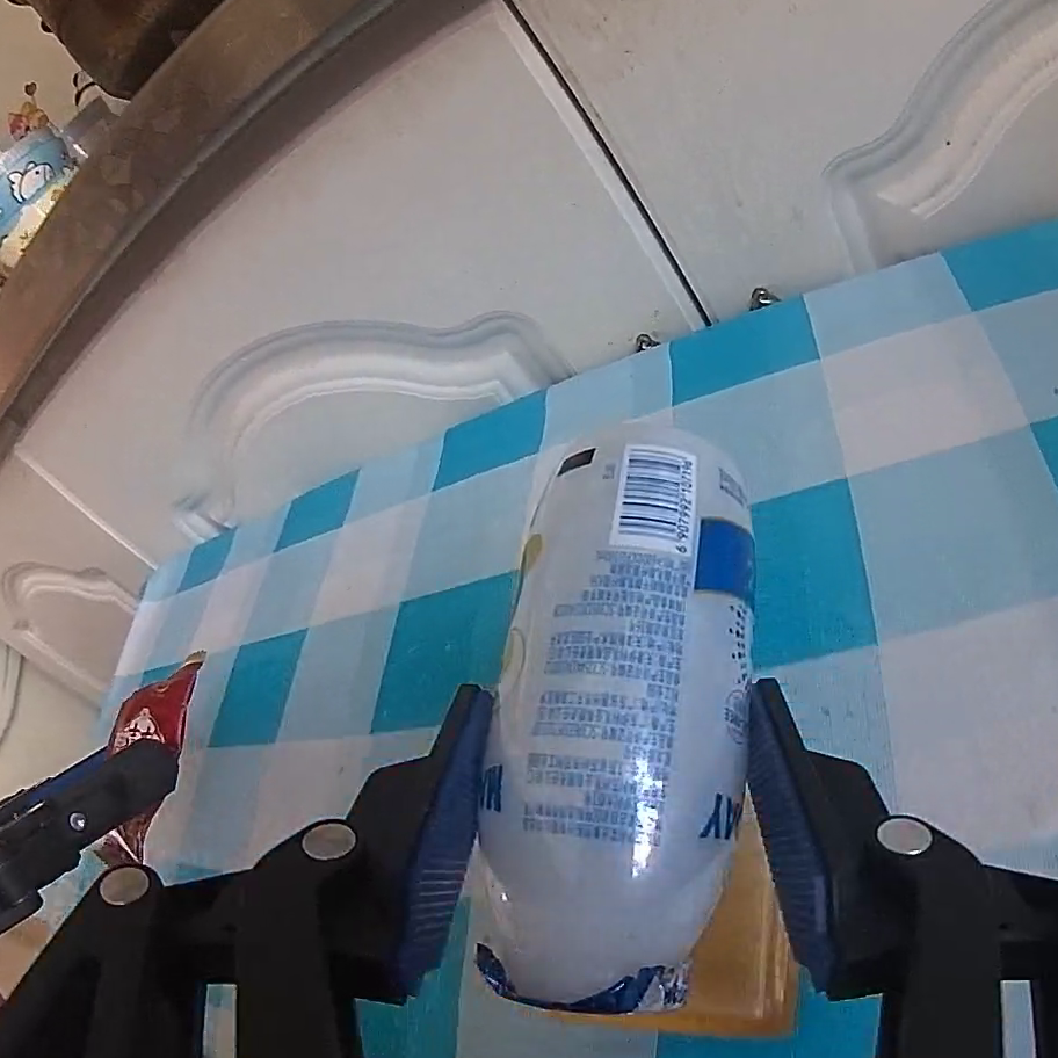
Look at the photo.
### Not the length, the width: how wide is the bottle @ 611,783, in centimetres?
3.7 centimetres

### Depth estimate for the bottle @ 611,783, please. (Unit: centimetres)
9.0 centimetres

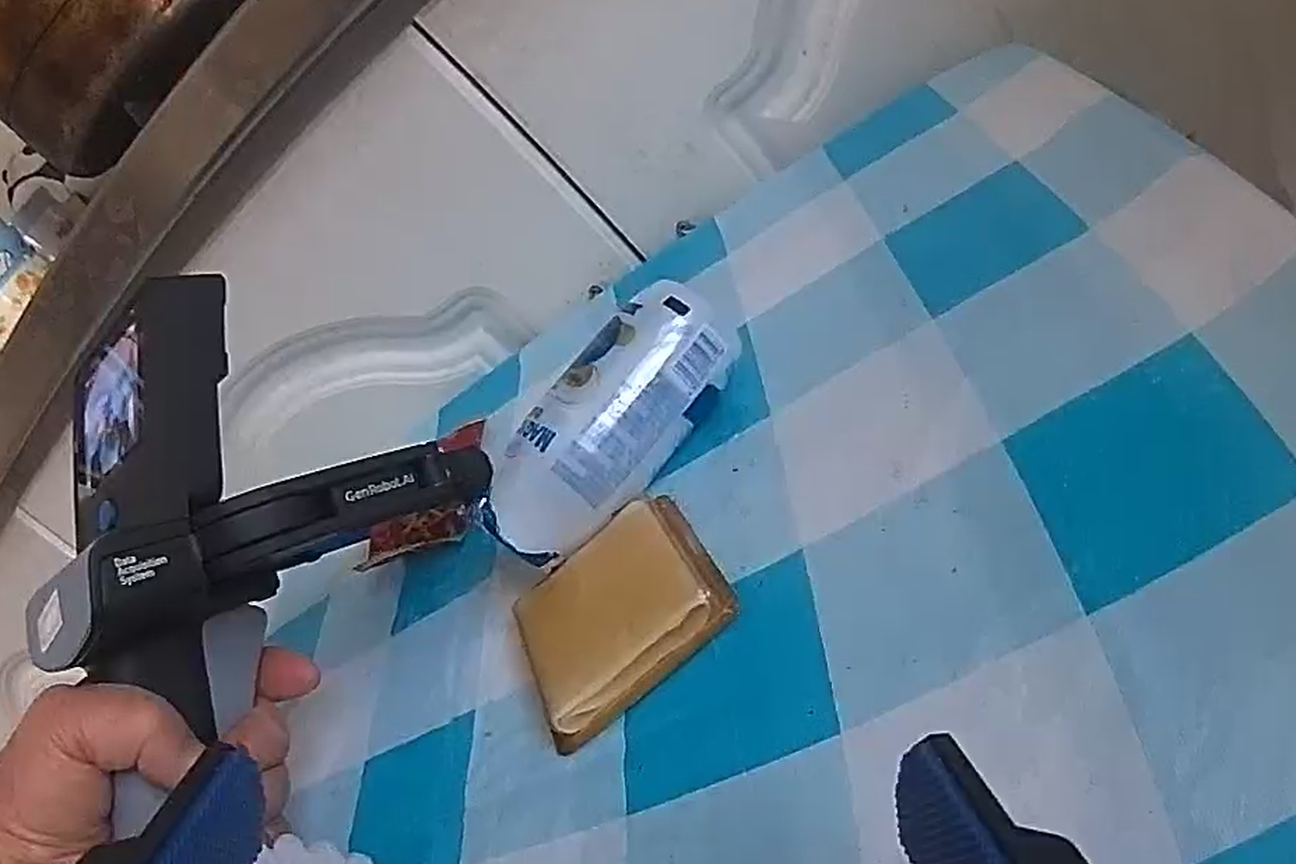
### Not the length, the width: how wide is the gold square packet, in centimetres?
5.9 centimetres

### Depth estimate for the gold square packet, please. (Unit: centimetres)
23.0 centimetres

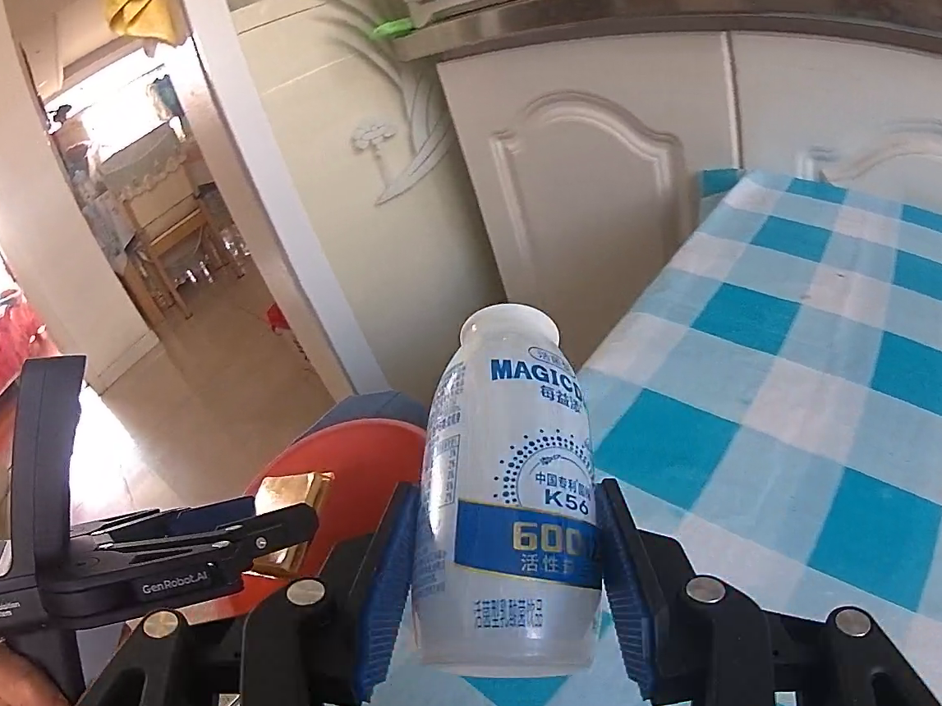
### Not the length, the width: how wide is the white bottle @ 507,567, in centimetres?
3.8 centimetres

### Depth estimate for the white bottle @ 507,567, please. (Unit: centimetres)
9.4 centimetres

